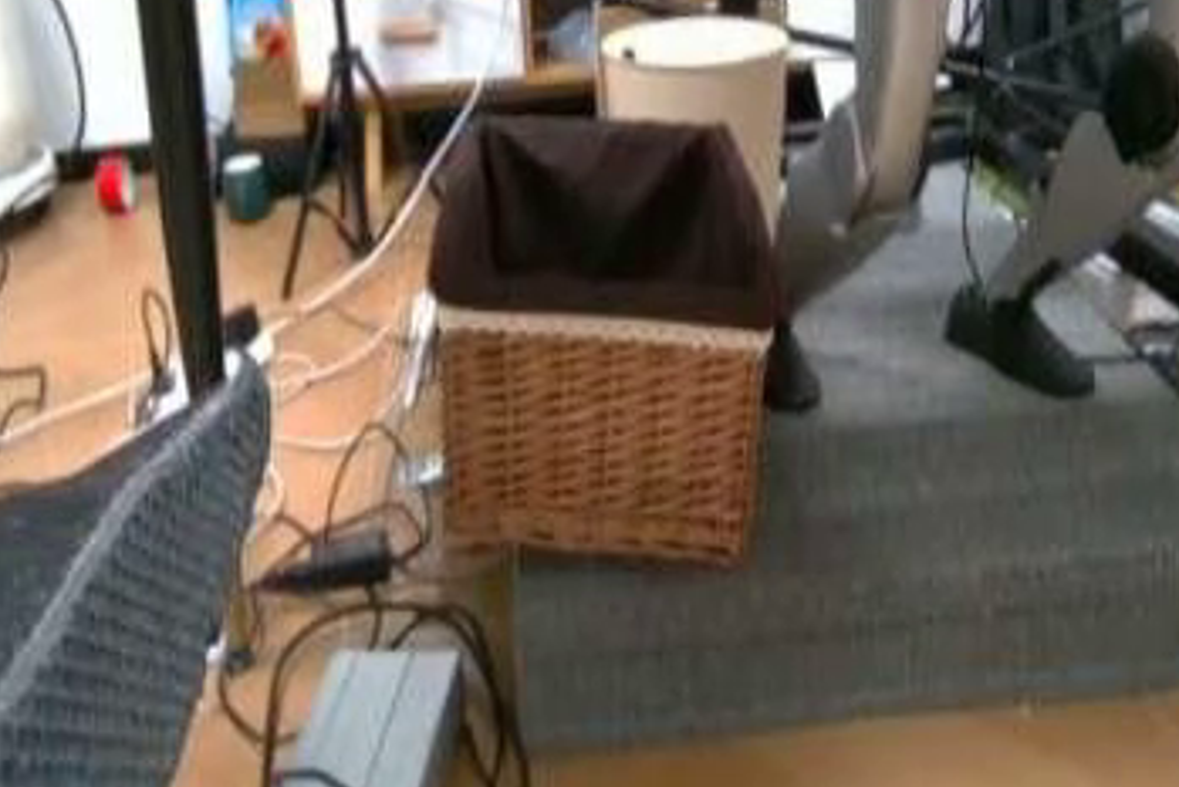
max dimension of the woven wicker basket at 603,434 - 0.286m
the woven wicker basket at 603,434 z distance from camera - 1.011m
